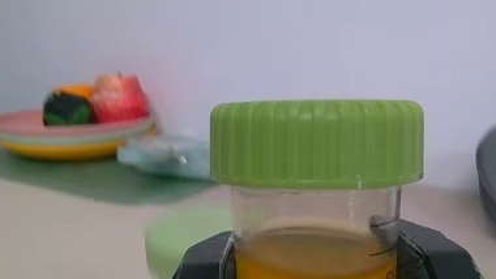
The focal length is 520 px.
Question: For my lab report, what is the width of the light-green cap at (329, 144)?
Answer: 1.2 cm

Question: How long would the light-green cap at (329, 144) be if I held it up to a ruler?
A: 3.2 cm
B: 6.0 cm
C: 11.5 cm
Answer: A

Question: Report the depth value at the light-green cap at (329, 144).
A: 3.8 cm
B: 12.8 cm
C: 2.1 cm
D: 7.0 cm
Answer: D

